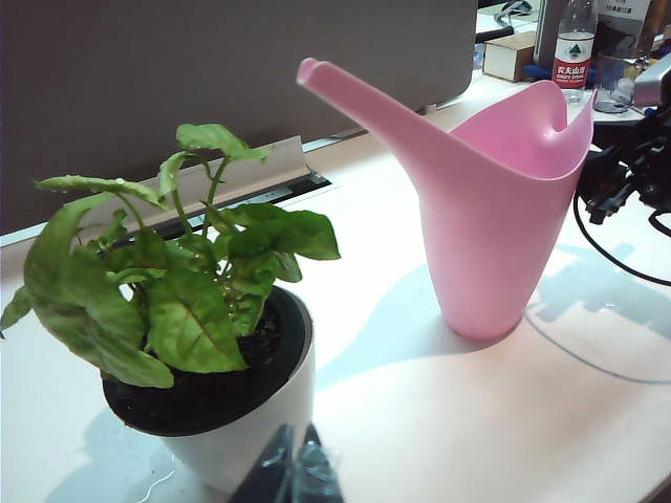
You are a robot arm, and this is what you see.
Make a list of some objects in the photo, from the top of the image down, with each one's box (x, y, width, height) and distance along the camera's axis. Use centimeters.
dark gray partition panel: [0, 0, 476, 234]; 63.0 cm
plastic water bottle: [553, 0, 45, 103]; 88.9 cm
cardboard box: [483, 31, 53, 51]; 109.3 cm
clear glass cup: [593, 49, 55, 64]; 89.6 cm
pink watering can: [297, 59, 295, 281]; 33.8 cm
potted green plant: [0, 124, 340, 367]; 21.9 cm

